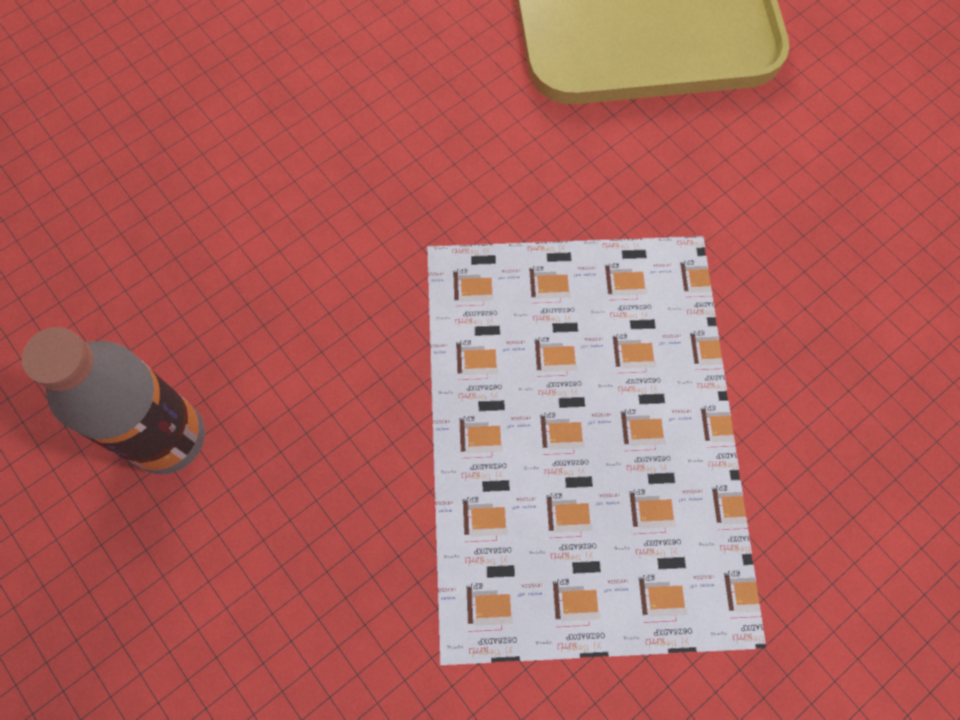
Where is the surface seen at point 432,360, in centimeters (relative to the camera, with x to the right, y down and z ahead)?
(-3.4, 0.0, 60.0)

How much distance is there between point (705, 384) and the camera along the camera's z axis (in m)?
0.60

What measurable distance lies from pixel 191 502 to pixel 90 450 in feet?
0.27

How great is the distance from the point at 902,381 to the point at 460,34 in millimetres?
440

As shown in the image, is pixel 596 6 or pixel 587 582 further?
pixel 596 6

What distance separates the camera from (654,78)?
68.0 centimetres

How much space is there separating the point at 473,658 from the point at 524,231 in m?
0.31

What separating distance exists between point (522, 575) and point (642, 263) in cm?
24.7

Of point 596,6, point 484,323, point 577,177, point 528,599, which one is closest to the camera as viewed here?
point 528,599

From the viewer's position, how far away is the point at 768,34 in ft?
2.28

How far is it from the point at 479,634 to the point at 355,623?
0.08 metres

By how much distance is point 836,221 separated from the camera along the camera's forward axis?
0.64m

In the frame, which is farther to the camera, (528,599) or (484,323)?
(484,323)

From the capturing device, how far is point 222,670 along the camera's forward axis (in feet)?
1.74

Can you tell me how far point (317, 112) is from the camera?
66.8 centimetres

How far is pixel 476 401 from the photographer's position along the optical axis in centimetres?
59.0

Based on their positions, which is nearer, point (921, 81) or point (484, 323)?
point (484, 323)

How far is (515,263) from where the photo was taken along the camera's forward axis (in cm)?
62.6

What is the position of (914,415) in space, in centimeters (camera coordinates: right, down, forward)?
(30.8, 3.9, 59.2)

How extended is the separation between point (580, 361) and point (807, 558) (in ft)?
0.66

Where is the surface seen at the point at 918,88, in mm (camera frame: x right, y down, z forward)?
(360, -223, 684)

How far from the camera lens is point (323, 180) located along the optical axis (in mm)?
648

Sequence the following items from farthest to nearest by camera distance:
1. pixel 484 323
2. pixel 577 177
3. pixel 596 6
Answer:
pixel 596 6
pixel 577 177
pixel 484 323
